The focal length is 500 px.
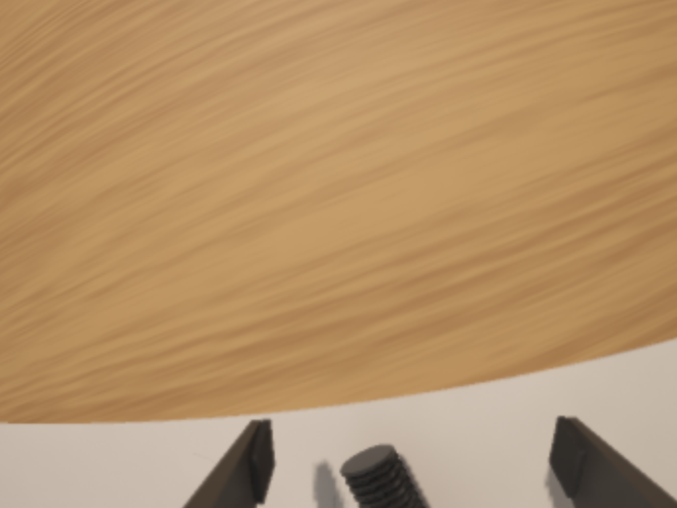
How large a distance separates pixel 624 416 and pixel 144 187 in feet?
0.52

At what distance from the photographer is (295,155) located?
5.39 inches

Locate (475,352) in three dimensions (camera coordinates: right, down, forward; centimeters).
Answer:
(3.7, 2.7, 12.9)

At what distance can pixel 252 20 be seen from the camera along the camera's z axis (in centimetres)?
14.0

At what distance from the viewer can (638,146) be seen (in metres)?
0.12

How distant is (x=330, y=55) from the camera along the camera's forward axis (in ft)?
0.45

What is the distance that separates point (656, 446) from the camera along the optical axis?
0.12 meters

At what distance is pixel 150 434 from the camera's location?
14.1 cm

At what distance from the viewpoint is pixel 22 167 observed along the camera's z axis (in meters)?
0.15

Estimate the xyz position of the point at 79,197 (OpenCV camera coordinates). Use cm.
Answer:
(-8.6, -1.8, 14.8)

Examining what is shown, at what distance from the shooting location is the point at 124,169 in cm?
14.5

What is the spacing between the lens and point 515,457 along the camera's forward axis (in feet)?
0.41

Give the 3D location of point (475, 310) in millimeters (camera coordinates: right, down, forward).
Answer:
(37, 15, 129)
